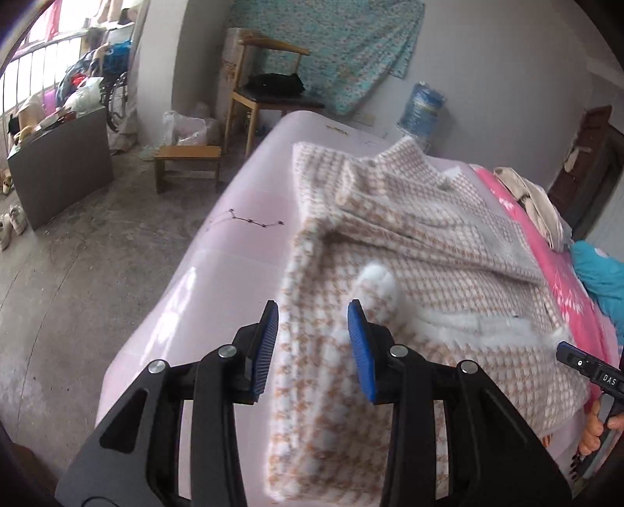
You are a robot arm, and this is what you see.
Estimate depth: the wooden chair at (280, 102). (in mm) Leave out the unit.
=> 948
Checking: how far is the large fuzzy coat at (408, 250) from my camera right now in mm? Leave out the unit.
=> 228
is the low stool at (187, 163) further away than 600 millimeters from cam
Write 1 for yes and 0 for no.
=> 1
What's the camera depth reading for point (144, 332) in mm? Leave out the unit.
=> 139
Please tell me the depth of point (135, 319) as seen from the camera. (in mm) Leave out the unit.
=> 532
